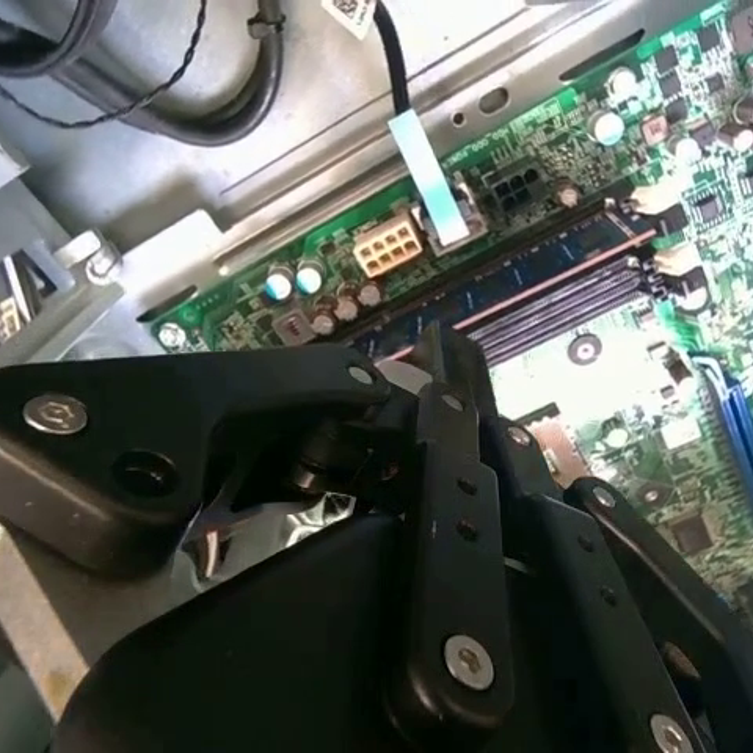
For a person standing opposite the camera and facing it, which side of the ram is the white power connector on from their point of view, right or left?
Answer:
right
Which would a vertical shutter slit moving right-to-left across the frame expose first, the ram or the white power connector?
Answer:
the ram
